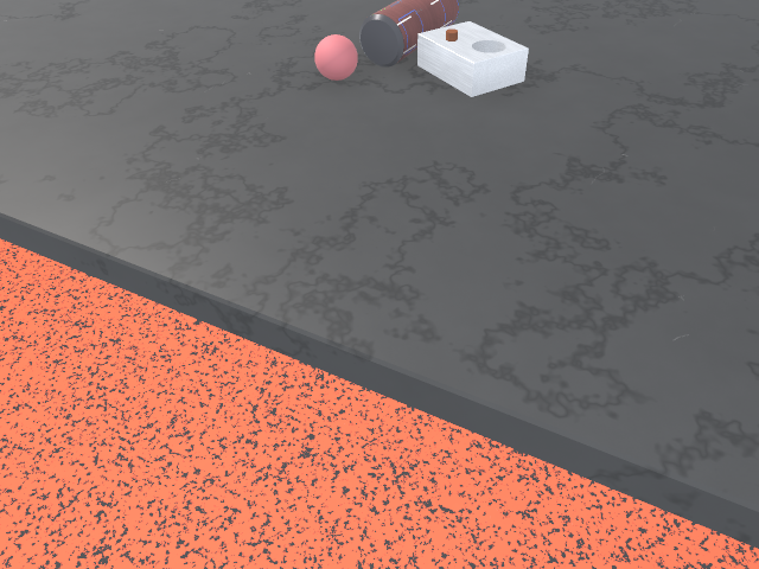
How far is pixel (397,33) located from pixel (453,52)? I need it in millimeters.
64 millimeters.

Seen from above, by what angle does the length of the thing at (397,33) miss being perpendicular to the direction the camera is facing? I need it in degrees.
59 degrees.

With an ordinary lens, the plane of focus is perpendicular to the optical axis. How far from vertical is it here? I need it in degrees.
41 degrees.

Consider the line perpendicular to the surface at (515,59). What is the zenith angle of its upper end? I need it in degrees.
89 degrees.

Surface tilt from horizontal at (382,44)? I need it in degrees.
90 degrees.

